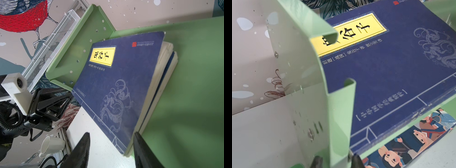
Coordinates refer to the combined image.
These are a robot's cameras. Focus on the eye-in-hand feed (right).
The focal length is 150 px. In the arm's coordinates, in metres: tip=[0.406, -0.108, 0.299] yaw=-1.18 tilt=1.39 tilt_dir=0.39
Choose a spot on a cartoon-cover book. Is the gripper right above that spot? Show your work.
Cartoon-cover book: at (423, 136)
Spot straight below the gripper: (334, 162)
Error right in the image ≈ 0.142 m
Error up in the image ≈ 0.094 m
Image right, in the arm's axes = (cos(yaw), sin(yaw)) = (cos(-1.18), sin(-1.18)) = (0.381, -0.925)
Image up, in the arm's axes = (-sin(yaw), cos(yaw)) = (0.925, 0.381)
Move = error right × image right + error up × image up = 0.142 × (0.381, -0.925) + 0.094 × (0.925, 0.381) = (0.141, -0.096) m
Goal = tip + move = (0.406, -0.108) + (0.141, -0.096) = (0.547, -0.204) m
Distance to move = √(0.141² + (-0.096)²) = 0.171 m
Lined up (within 0.02 m)? 0.171 ≥ 0.02, so no
